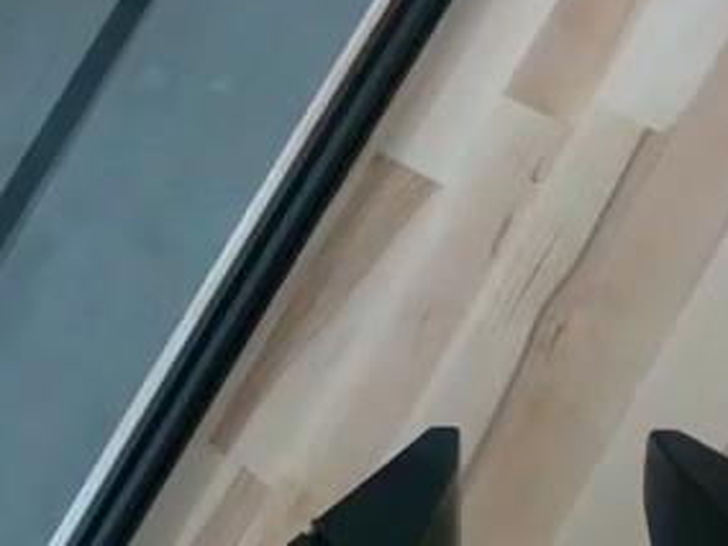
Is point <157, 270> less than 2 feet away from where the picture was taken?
nope

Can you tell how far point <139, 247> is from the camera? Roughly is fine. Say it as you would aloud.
five feet

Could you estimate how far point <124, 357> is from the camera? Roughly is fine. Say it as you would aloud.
five feet

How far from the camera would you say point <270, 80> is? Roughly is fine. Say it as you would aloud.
five feet

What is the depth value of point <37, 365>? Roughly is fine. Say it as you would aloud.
five feet

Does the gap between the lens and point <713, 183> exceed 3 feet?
nope

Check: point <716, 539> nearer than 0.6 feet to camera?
yep

